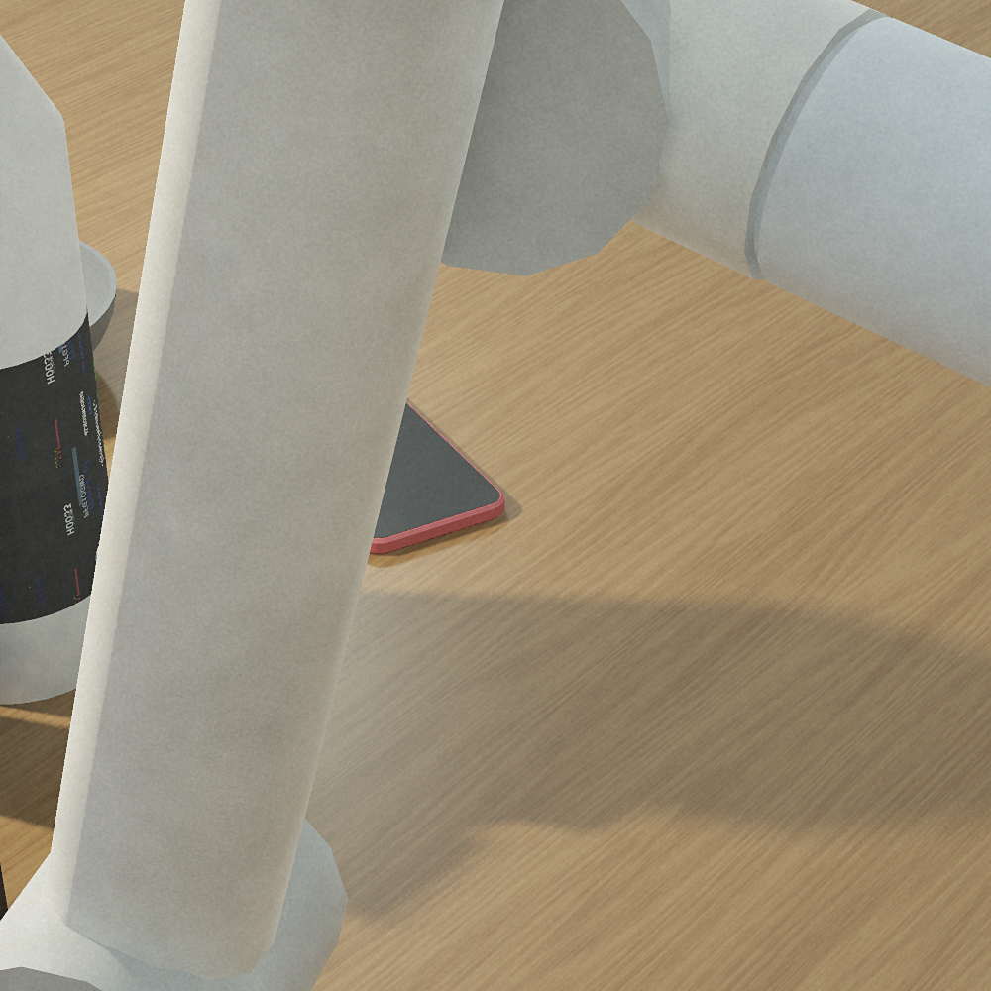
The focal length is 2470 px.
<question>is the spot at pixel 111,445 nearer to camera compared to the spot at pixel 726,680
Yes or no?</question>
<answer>No</answer>
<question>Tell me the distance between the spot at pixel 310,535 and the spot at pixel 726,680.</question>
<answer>Around 0.504 m</answer>
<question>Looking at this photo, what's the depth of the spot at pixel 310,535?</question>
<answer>Around 0.532 m</answer>
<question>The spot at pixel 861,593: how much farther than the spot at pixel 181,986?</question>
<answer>Around 0.452 m</answer>
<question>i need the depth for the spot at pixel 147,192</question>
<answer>Around 1.407 m</answer>
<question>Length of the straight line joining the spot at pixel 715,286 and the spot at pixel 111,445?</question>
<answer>Around 0.334 m</answer>
